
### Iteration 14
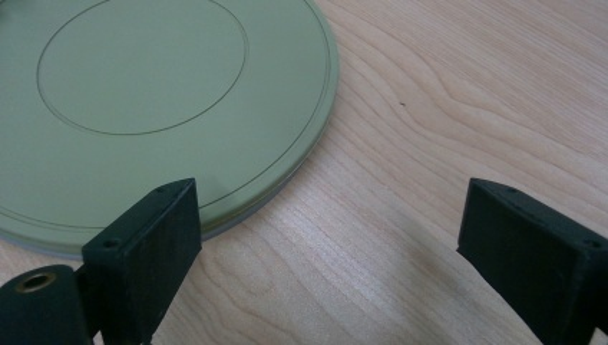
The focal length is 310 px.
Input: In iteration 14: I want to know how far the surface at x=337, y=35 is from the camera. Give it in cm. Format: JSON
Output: {"estimate_cm": 16.3}

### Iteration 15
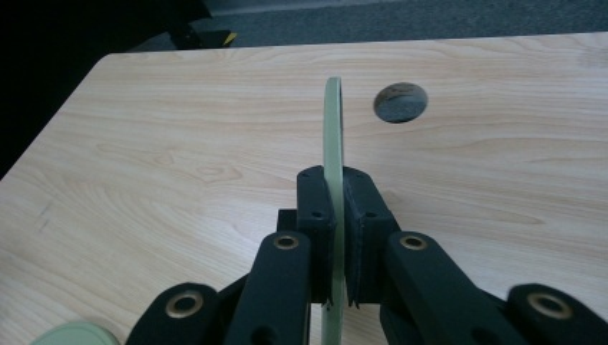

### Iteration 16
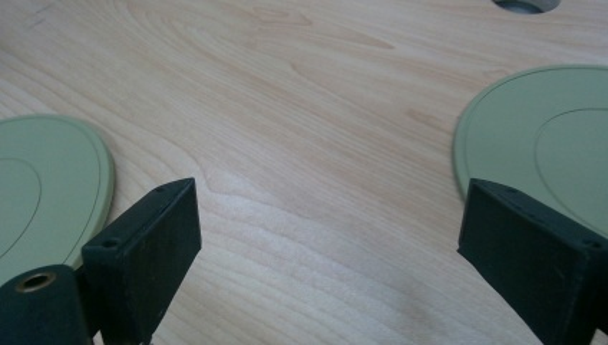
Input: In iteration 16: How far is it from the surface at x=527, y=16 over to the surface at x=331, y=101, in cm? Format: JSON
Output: {"estimate_cm": 16.7}

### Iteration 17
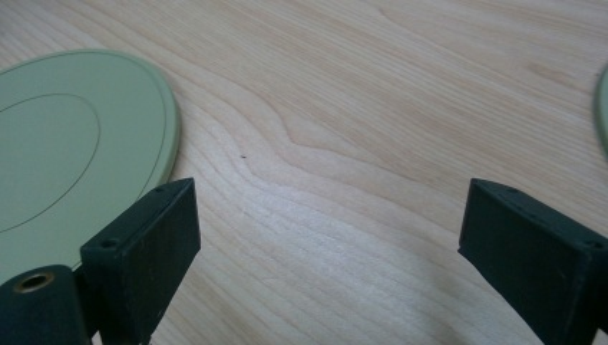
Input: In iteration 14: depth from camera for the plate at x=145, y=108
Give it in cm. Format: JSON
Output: {"estimate_cm": 12.5}
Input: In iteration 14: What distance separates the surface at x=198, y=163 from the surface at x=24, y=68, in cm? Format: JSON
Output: {"estimate_cm": 8.7}
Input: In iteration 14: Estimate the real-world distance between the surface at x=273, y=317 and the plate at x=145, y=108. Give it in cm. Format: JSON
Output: {"estimate_cm": 9.4}
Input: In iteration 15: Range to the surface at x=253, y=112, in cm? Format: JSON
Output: {"estimate_cm": 35.6}
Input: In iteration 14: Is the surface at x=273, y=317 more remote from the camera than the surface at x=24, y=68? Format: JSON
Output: {"estimate": false}
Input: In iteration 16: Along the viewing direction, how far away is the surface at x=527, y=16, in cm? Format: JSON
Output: {"estimate_cm": 23.2}
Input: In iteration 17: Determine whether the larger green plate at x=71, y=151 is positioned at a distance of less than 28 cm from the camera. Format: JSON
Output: {"estimate": true}
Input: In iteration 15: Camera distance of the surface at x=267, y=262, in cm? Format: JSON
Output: {"estimate_cm": 6.5}
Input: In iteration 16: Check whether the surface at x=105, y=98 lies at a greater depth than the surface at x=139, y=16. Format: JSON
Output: {"estimate": false}
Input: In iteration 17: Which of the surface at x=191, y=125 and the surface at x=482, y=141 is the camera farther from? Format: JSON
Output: {"estimate": "surface at x=191, y=125"}
